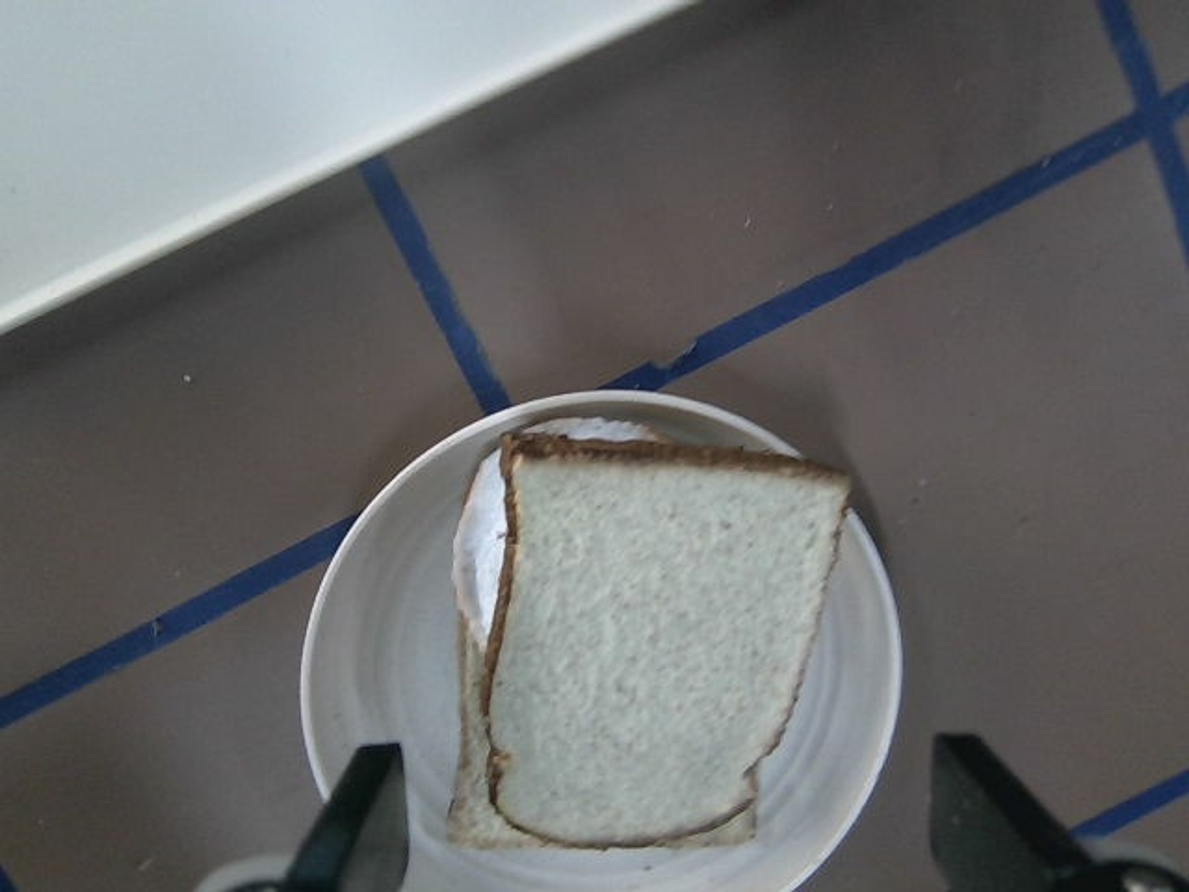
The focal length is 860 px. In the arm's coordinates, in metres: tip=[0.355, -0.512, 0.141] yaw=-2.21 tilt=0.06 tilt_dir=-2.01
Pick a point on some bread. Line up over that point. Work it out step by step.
Bread: at (666, 567)
Where the gripper would land: (618, 606)
Error right in the picture ~ 0.015 m
Error up in the picture ~ 0.012 m
Picture right, in the arm's axes = (cos(yaw), sin(yaw)) = (cos(-2.21), sin(-2.21)) = (-0.597, -0.803)
Picture up, in the arm's axes = (-sin(yaw), cos(yaw)) = (0.803, -0.597)
Move = error right * picture right + error up * picture up = 0.015 * (-0.597, -0.803) + 0.012 * (0.803, -0.597) = (0.001, -0.019) m
Goal = tip + move = (0.355, -0.512) + (0.001, -0.019) = (0.356, -0.531) m
Distance to move = sqrt(0.001**2 + (-0.019)**2) = 0.019 m
Lined up already (within 0.02 m)? 0.019 < 0.02, so yes
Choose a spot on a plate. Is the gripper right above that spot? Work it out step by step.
Plate: at (378, 658)
Where the gripper would land: (618, 606)
Error right in the picture ~ -0.080 m
Error up in the picture ~ -0.025 m
Picture right, in the arm's axes = (cos(yaw), sin(yaw)) = (cos(-2.21), sin(-2.21)) = (-0.597, -0.803)
Picture up, in the arm's axes = (-sin(yaw), cos(yaw)) = (0.803, -0.597)
Move = error right * picture right + error up * picture up = -0.080 * (-0.597, -0.803) + (-0.025) * (0.803, -0.597) = (0.028, 0.079) m
Goal = tip + move = (0.355, -0.512) + (0.028, 0.079) = (0.383, -0.433) m
Distance to move = sqrt(0.028**2 + 0.079**2) = 0.084 m
Lined up (within 0.02 m)? 0.084 >= 0.02, so no
